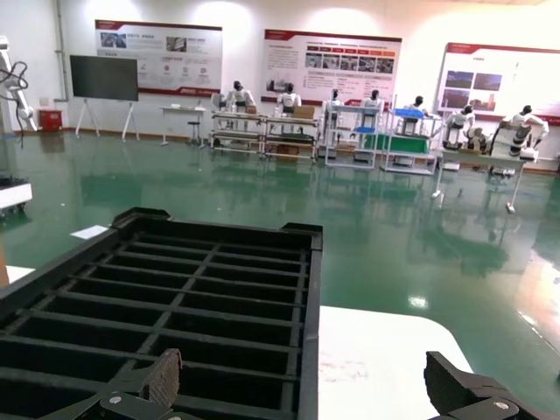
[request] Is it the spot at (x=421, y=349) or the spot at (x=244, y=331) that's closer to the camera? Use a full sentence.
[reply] The spot at (x=421, y=349) and the spot at (x=244, y=331) differ in depth, and the closer of them is the spot at (x=244, y=331).
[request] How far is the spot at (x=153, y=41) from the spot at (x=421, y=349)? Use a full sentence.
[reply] Going straight from the spot at (x=153, y=41) to the spot at (x=421, y=349) covers 23.3 feet.
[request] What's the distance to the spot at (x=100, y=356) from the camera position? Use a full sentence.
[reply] The distance from the camera to the spot at (x=100, y=356) comes out to 1.0 feet.
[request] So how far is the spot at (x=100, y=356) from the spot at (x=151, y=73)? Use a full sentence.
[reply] Between the spot at (x=100, y=356) and the spot at (x=151, y=73), the distance is 23.3 feet.
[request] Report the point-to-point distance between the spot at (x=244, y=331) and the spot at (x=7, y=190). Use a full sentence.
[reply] The spot at (x=7, y=190) lies at a distance from the spot at (x=244, y=331) of about 10.7 feet.
